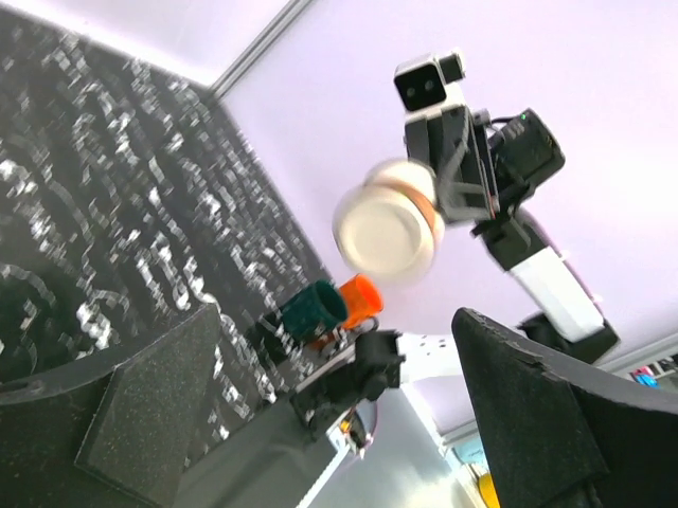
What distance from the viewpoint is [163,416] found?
0.336 feet

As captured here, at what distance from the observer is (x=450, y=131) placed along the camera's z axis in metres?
0.344

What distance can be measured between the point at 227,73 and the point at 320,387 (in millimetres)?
822

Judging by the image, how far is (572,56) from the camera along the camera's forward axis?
76.1cm

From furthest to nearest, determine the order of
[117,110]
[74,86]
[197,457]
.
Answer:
1. [117,110]
2. [74,86]
3. [197,457]

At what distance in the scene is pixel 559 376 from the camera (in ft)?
0.267

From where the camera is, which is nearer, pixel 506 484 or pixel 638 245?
pixel 506 484

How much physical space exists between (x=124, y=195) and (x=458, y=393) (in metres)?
0.768

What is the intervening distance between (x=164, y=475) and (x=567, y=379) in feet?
0.320

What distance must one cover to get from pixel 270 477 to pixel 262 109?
837mm

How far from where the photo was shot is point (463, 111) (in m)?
0.341

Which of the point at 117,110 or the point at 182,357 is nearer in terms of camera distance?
the point at 182,357

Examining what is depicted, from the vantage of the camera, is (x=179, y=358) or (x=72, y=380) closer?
(x=72, y=380)

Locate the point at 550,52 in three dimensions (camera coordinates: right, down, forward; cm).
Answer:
(39.8, -39.0, 77.4)

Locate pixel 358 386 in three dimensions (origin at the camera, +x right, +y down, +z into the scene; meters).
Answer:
(0.027, 0.196, 0.625)

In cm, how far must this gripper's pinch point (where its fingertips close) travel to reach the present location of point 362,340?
49.9

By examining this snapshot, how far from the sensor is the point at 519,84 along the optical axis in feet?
2.625

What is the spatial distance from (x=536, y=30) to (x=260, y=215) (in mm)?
646

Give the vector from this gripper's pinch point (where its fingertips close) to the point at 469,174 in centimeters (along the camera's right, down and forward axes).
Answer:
(10.7, -8.8, 18.7)

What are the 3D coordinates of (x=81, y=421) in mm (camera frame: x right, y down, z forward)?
(-45, 28, 70)

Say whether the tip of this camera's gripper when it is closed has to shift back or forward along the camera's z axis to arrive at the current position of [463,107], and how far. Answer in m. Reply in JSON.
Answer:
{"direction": "forward", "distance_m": 0.194}

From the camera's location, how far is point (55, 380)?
0.241 feet

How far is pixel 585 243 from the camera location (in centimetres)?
78.4

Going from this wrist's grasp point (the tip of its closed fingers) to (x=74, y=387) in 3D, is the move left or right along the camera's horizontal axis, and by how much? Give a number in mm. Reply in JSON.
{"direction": "left", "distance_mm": 43}

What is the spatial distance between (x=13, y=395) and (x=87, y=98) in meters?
0.719

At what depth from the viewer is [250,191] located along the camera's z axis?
0.879 metres

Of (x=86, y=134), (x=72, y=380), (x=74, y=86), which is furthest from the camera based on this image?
(x=74, y=86)
